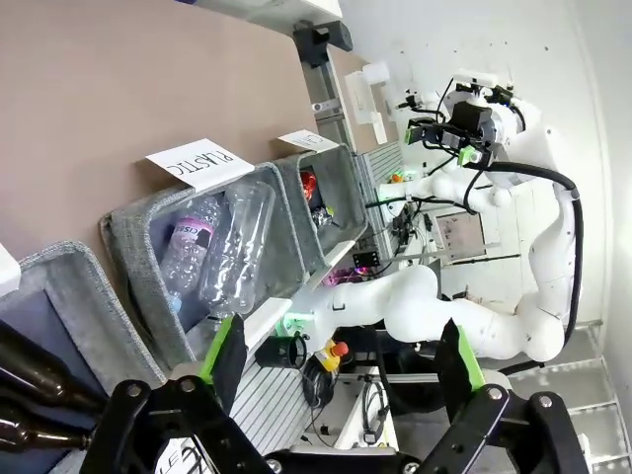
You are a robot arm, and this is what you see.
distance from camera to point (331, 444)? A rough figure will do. Maybe 95 centimeters.
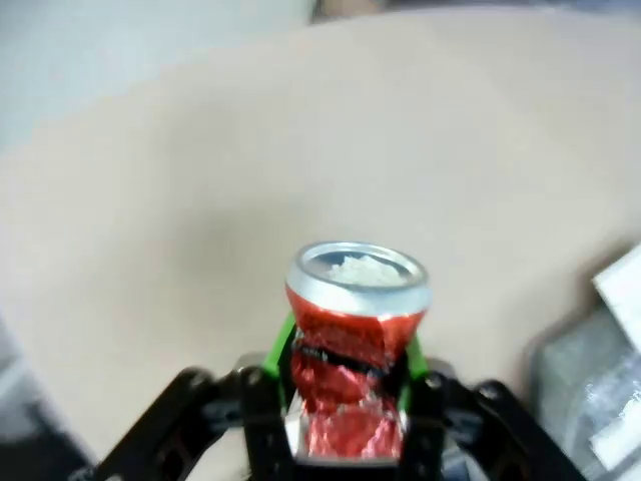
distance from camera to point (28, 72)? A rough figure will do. Maybe 22 centimeters.
